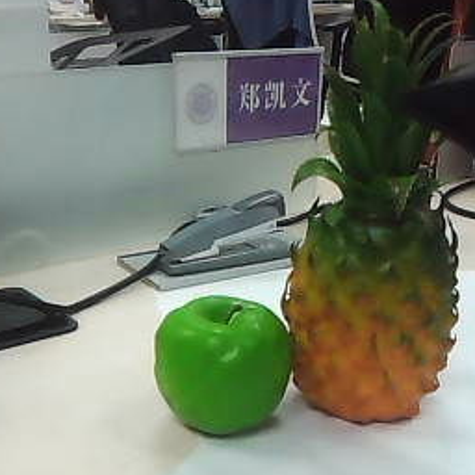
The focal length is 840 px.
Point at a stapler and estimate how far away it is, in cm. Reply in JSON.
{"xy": [232, 240], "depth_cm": 74.1}
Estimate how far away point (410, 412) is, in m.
0.495
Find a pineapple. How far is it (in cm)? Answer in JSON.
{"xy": [372, 284], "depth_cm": 44.9}
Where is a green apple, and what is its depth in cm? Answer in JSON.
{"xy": [223, 349], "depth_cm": 45.0}
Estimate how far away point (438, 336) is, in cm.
47.2
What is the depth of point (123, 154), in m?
0.764
